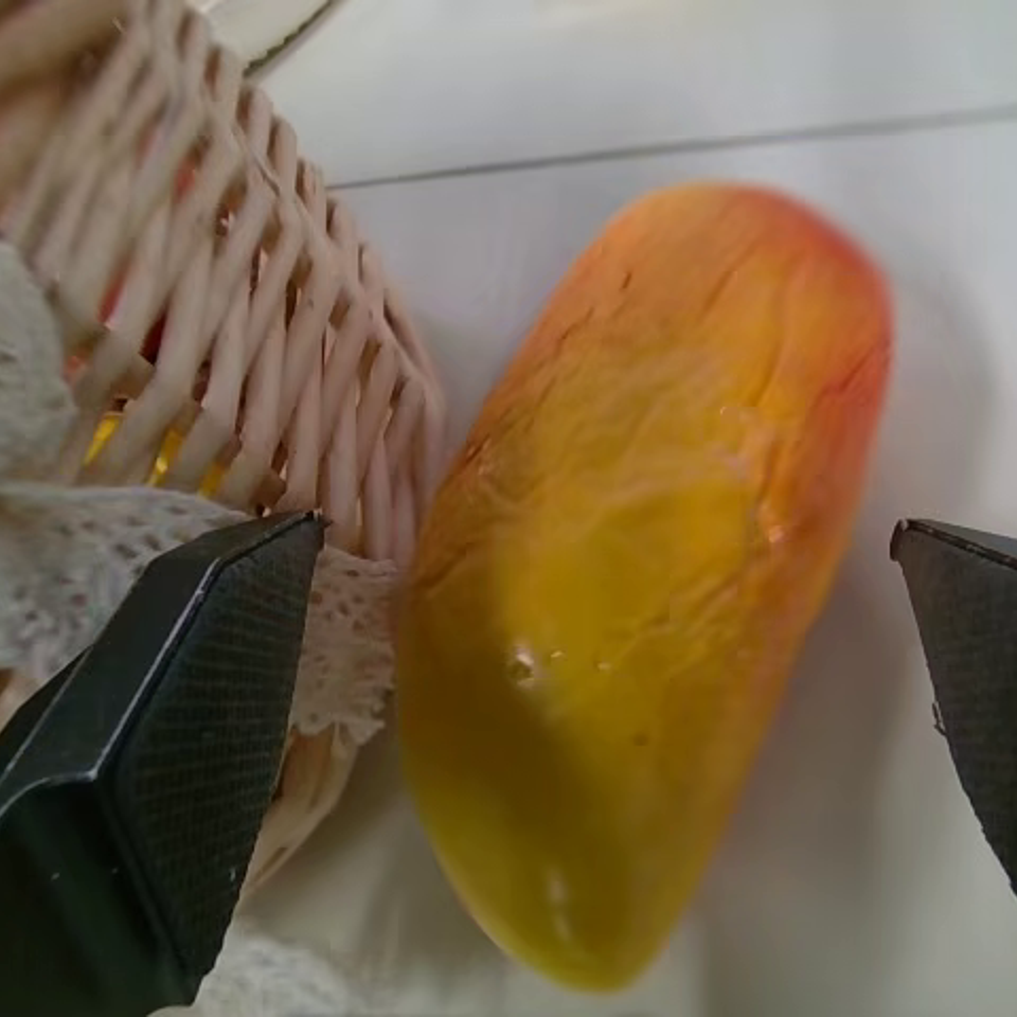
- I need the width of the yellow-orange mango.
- 4.7 cm
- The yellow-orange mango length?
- 10.2 cm
